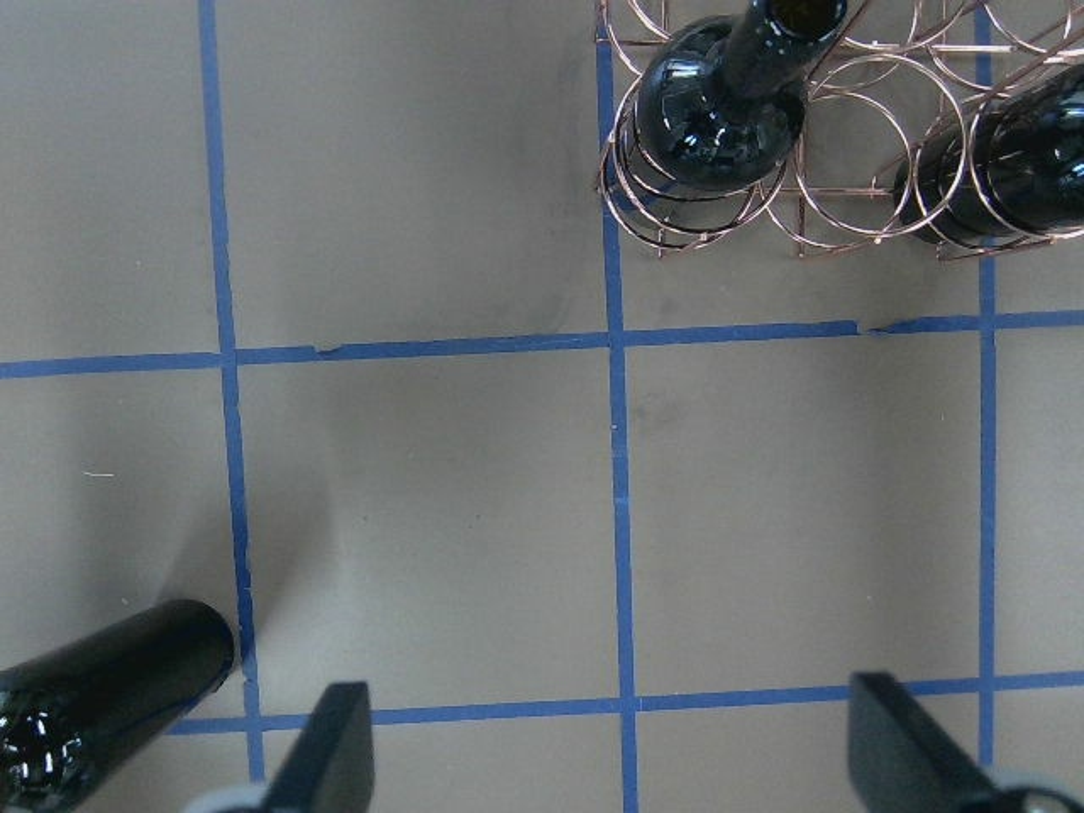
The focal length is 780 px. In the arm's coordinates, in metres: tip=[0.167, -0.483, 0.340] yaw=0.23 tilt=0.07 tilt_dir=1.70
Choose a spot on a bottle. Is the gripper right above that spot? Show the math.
Bottle: at (85, 703)
Going straight down, the gripper lands at: (563, 487)
Offset right in the image ≈ -0.223 m
Offset up in the image ≈ -0.077 m
Image right, in the arm's axes = (cos(yaw), sin(yaw)) = (cos(0.23), sin(0.23)) = (0.974, 0.228)
Image up, in the arm's axes = (-sin(yaw), cos(yaw)) = (-0.228, 0.974)
Move = offset right × image right + offset up × image up = -0.223 × (0.974, 0.228) + (-0.077) × (-0.228, 0.974) = (-0.200, -0.126) m
Goal = tip + move = (0.167, -0.483) + (-0.200, -0.126) = (-0.033, -0.609) m
Distance to move = √((-0.200)² + (-0.126)²) = 0.236 m
Lined up (within 0.02 m)? 0.236 ≥ 0.02, so no
